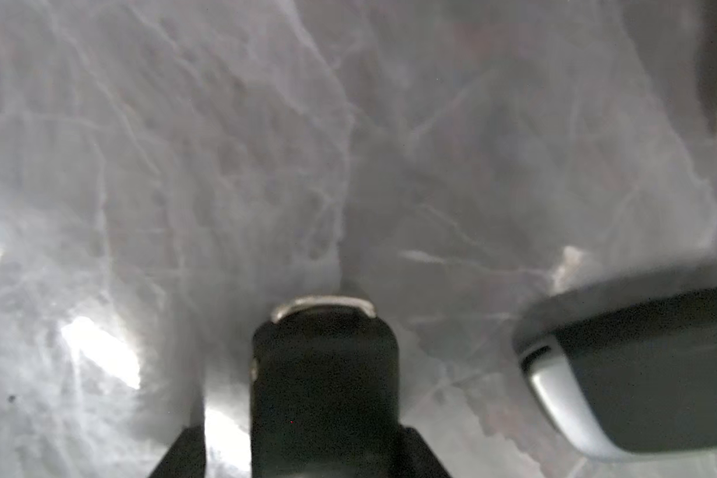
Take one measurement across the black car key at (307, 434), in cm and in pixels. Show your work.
Real span ≈ 3.1 cm
Edge pixels: (251, 434), (397, 434)
Span in pixels = 397 − 251 = 146 px
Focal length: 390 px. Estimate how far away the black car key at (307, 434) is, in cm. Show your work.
Depth = focal length × real span / span in pixels = 390 × 3.1 / 146 = 8.3 cm
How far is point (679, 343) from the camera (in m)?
0.093
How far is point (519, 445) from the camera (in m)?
0.109
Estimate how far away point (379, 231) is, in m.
0.088
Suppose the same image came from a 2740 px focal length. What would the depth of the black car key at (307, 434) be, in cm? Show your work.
Depth = focal length × real span / span in pixels = 2740 × 3.1 / 146 = 58.2 cm
